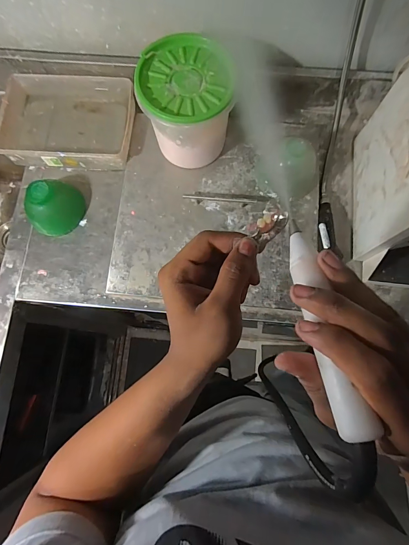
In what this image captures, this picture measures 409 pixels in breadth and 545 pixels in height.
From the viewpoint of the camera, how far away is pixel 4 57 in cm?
65.9

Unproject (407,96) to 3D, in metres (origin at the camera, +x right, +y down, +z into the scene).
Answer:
(0.320, -0.278, 0.491)

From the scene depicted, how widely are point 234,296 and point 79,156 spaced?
561mm

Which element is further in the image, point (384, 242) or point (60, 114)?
point (60, 114)

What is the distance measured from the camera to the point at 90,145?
689 millimetres

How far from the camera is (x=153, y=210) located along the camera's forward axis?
65.7 centimetres

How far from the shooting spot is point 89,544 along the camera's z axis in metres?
0.27

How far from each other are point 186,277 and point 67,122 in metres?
0.63

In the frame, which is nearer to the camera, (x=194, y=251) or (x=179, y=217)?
(x=194, y=251)

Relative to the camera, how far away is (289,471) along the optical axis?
0.33 m

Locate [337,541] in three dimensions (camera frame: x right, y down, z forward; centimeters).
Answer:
(11.0, 22.2, 25.7)

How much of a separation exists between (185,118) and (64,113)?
353 mm

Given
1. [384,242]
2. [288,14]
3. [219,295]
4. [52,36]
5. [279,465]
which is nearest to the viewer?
[219,295]

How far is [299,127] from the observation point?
26.84 inches

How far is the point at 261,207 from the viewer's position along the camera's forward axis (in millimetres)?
654

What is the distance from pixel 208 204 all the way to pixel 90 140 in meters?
0.30

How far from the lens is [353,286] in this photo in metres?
0.20

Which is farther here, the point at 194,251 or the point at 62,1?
the point at 62,1

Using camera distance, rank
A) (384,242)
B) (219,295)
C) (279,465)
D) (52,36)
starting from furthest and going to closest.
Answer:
(52,36) → (384,242) → (279,465) → (219,295)

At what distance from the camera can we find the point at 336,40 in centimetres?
60.0

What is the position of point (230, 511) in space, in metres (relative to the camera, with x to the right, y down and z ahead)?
(0.023, 0.213, 0.277)

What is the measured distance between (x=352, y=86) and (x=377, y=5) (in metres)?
0.14

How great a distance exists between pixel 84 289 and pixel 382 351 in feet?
1.92
